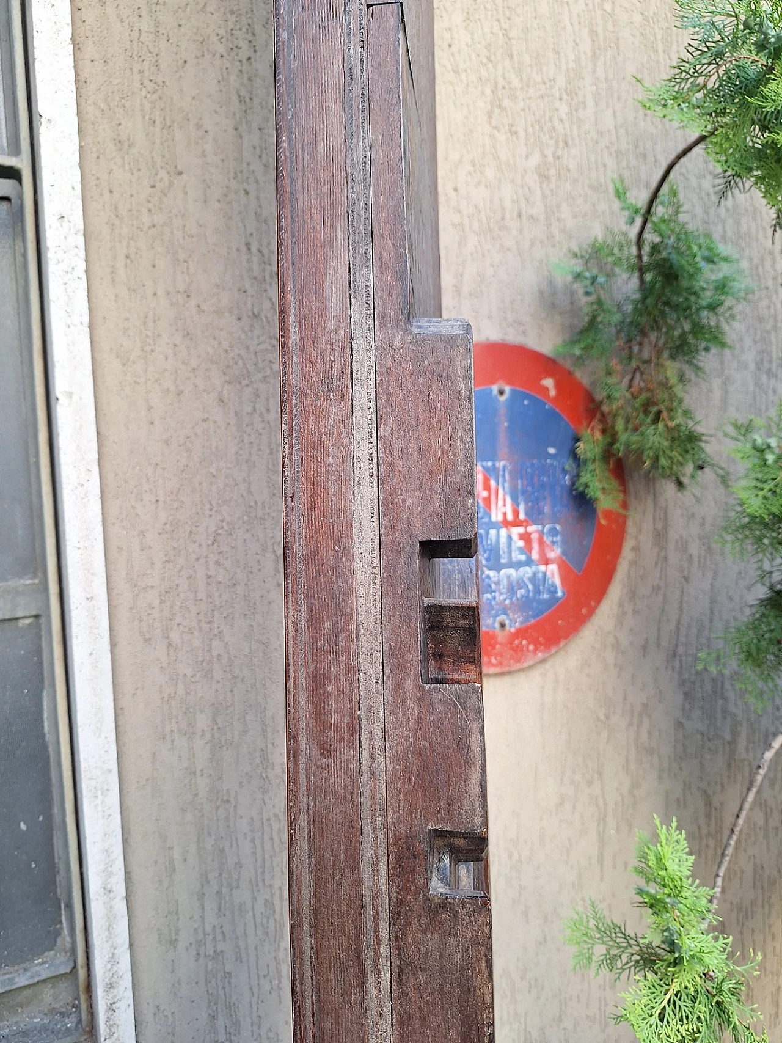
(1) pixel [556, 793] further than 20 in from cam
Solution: yes
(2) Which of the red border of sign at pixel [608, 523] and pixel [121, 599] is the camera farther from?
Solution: red border of sign at pixel [608, 523]
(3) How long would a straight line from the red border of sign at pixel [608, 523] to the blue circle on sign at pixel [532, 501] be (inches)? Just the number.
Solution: 3.1
